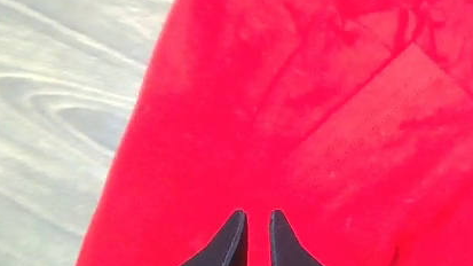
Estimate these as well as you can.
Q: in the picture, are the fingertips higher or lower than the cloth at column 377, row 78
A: lower
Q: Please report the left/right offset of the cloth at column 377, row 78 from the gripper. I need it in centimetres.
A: right by 6.4 cm
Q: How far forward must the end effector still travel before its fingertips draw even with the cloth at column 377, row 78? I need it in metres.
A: 0.115 m
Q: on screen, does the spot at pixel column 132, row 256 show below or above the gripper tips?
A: below
